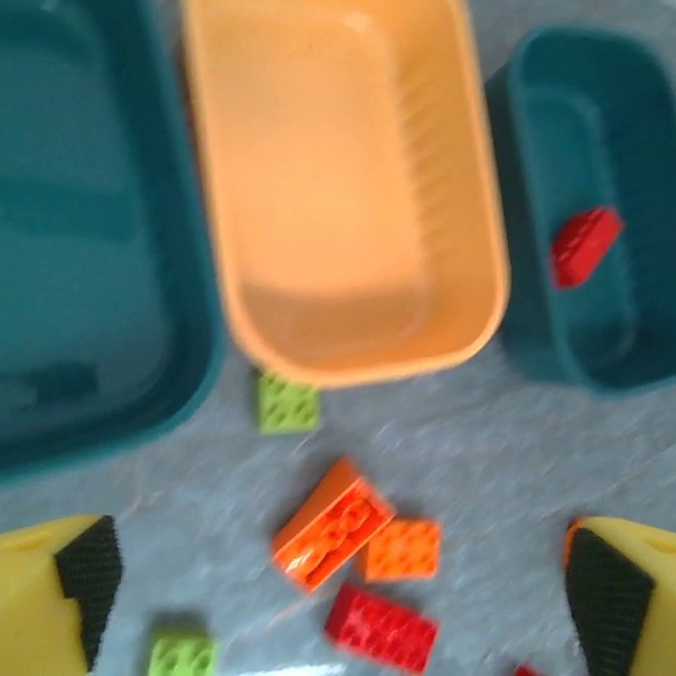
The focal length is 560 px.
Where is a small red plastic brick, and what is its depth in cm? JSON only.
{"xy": [585, 241], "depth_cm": 39.5}
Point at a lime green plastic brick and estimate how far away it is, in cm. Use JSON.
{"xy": [288, 404], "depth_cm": 30.7}
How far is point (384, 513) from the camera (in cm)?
31.0
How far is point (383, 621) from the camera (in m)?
0.320
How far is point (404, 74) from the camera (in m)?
0.367
